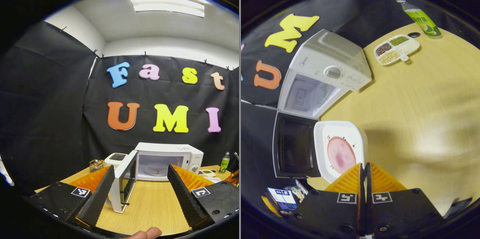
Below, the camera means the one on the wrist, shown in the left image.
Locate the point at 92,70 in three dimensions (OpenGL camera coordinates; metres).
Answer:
(-0.334, 0.620, -1.069)

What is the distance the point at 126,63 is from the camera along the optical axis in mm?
1035

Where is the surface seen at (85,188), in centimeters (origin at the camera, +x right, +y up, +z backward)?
(-4.0, -7.6, -8.1)

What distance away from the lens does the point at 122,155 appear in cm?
63.8

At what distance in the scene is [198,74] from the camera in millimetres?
824

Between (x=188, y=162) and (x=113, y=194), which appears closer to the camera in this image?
(x=113, y=194)

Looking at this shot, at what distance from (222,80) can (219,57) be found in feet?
2.205

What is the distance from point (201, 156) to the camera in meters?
0.405

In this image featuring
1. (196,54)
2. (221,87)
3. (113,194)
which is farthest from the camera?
(196,54)

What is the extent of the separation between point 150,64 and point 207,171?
4.206 feet

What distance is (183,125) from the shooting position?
827 mm

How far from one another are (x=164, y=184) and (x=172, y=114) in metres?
0.684

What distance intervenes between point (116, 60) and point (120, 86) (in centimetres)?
40.4

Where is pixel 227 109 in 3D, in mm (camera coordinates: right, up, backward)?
(1086, 128, -661)

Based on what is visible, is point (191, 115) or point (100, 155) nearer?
point (191, 115)

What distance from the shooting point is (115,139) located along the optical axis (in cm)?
96.6

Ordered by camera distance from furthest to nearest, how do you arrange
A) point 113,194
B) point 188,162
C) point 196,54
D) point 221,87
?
point 196,54 > point 221,87 > point 188,162 > point 113,194

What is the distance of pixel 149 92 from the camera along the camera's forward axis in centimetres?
95.9

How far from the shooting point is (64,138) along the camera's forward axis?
0.824m

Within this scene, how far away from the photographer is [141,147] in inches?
23.05

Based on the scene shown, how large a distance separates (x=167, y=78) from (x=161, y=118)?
1.582 ft

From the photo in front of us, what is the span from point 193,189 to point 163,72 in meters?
1.162

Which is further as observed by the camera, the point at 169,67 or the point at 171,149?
the point at 169,67
